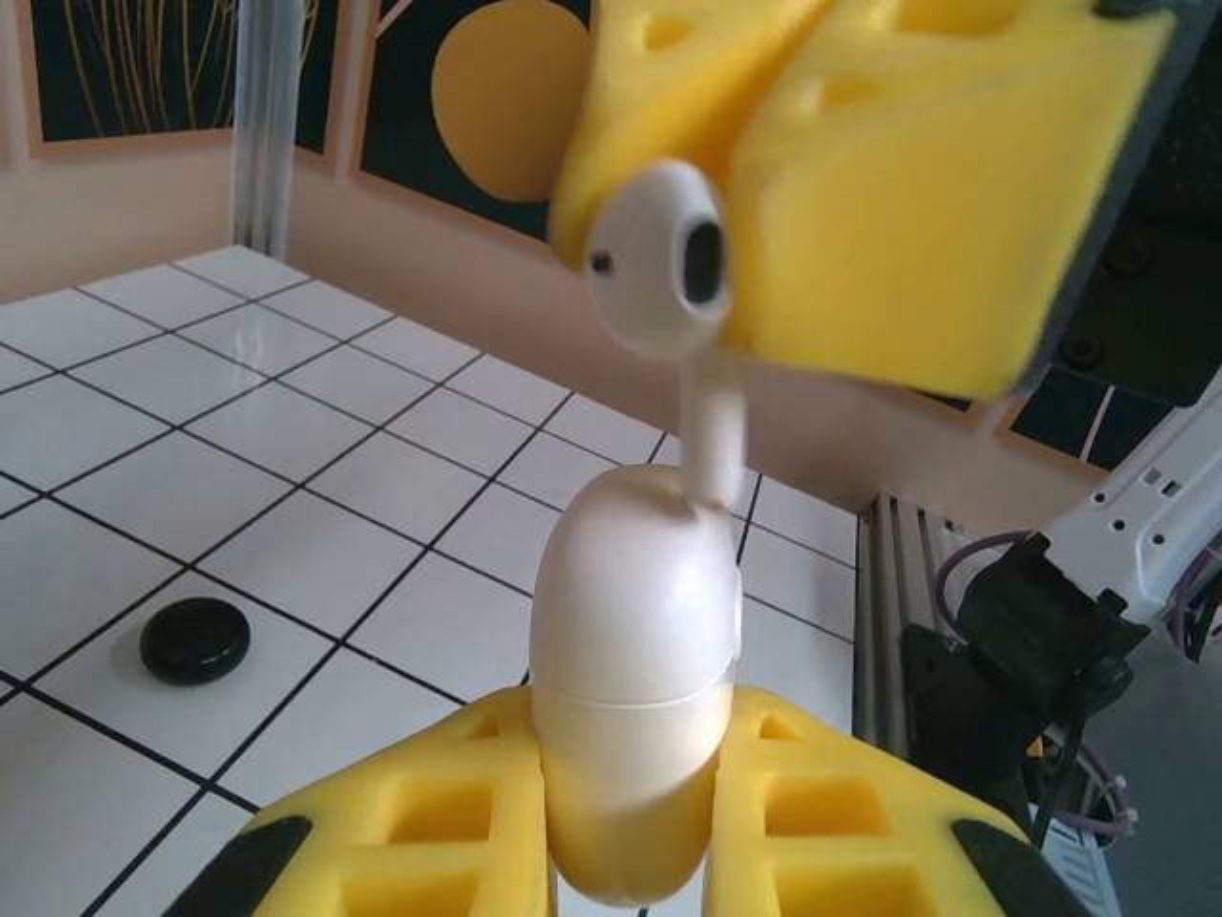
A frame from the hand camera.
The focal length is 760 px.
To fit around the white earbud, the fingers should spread 1.1 centimeters.
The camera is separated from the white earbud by 5.7 centimeters.
